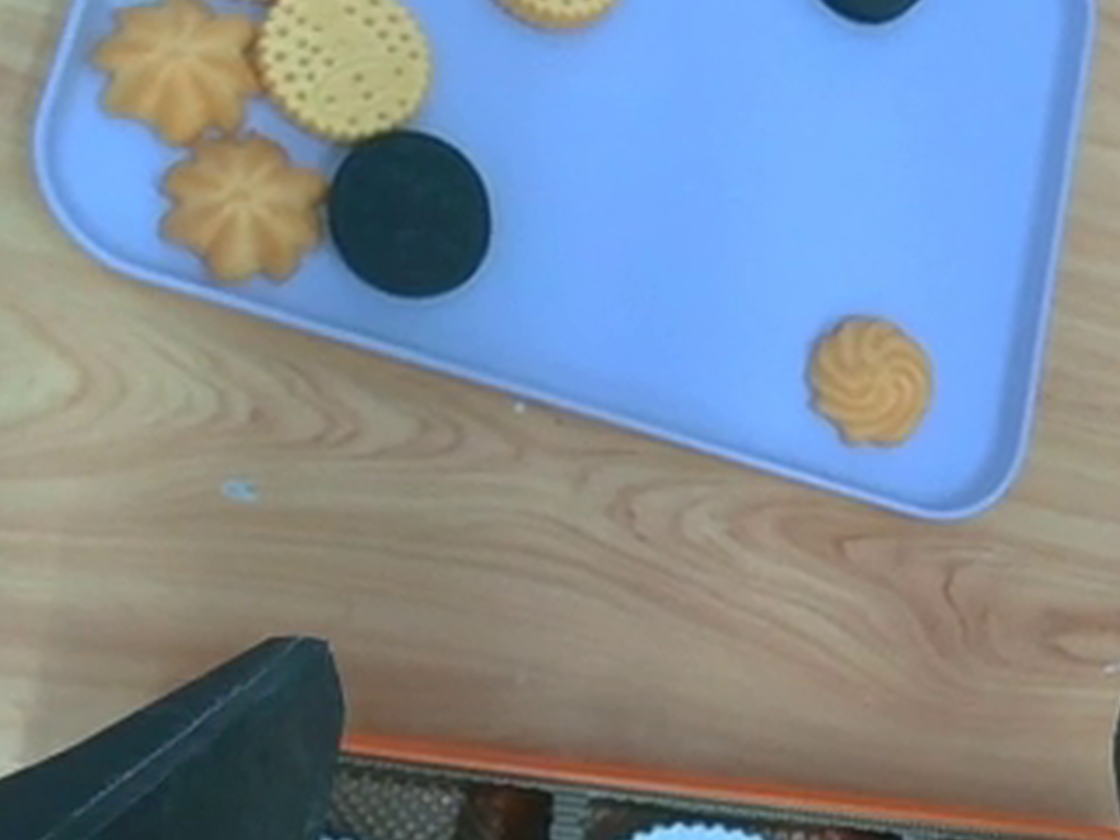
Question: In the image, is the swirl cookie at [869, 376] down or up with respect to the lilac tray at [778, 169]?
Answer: Down.

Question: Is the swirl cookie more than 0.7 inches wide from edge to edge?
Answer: Yes.

